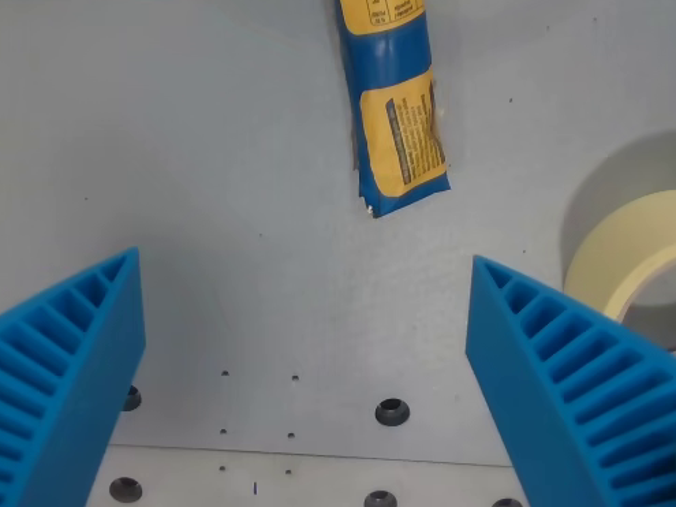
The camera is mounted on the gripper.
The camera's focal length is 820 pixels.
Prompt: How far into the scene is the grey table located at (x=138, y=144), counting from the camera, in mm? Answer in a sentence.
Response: The estimated depth of the grey table located at (x=138, y=144) from the camera is 369 mm.

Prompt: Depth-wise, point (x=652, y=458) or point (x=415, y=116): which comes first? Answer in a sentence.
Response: Between point (x=652, y=458) and point (x=415, y=116), the lens is nearest to point (x=652, y=458).

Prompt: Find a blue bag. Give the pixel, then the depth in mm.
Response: (x=389, y=74), 331 mm

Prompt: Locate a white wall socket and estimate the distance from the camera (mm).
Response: This photo doesn't show any white wall socket.

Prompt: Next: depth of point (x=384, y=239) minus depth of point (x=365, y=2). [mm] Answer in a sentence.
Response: The difference in camera distance, point (x=384, y=239) minus point (x=365, y=2), is 74 mm.

